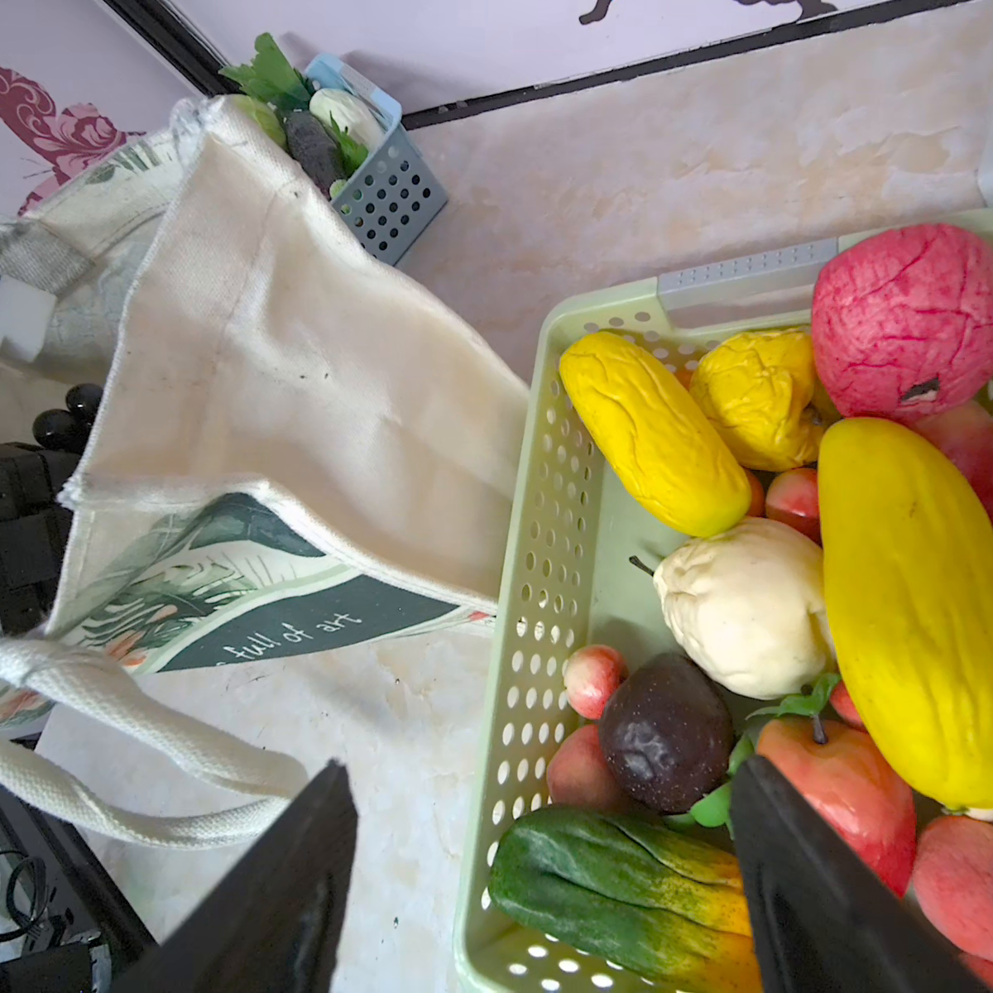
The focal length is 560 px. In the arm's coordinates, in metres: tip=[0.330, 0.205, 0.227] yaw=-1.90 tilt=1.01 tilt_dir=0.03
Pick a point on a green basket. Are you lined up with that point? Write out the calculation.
Green basket: pixel (525, 481)
Spot straight below the gripper: (752, 765)
Offset right in the picture: about -0.074 m
Offset up in the picture: about 0.121 m
Picture right, in the arm's axes = (cos(yaw), sin(yaw)) = (cos(-1.90), sin(-1.90)) = (-0.323, -0.946)
Picture up, in the arm's axes = (-sin(yaw), cos(yaw)) = (0.946, -0.323)
Move = offset right * picture right + offset up * picture up = -0.074 * (-0.323, -0.946) + 0.121 * (0.946, -0.323) = (0.138, 0.031) m
New position = tip + move = (0.330, 0.205) + (0.138, 0.031) = (0.468, 0.236) m
Distance to move = sqrt(0.138^2 + 0.031^2) = 0.141 m
Lined up (within 0.02 m)? 0.141 >= 0.02, so no
